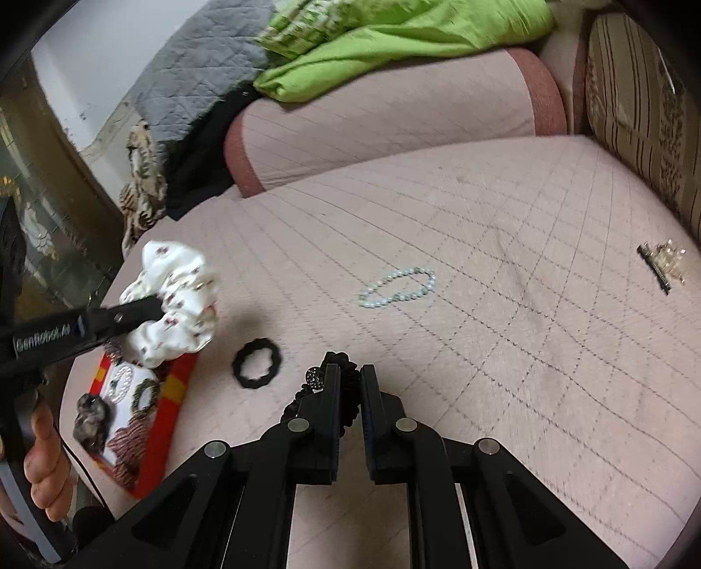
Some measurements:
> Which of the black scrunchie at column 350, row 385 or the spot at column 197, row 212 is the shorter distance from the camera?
The black scrunchie at column 350, row 385 is nearer the lens.
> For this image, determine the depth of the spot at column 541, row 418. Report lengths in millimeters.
Roughly 134mm from the viewpoint.
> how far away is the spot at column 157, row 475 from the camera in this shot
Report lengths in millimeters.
The camera is 184mm from the spot at column 157, row 475.
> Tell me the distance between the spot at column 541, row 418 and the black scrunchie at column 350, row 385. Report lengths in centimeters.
13.7cm or so.
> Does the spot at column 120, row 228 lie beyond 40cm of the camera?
yes
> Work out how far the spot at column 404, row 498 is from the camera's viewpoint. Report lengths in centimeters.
It's roughly 13.8cm from the lens.
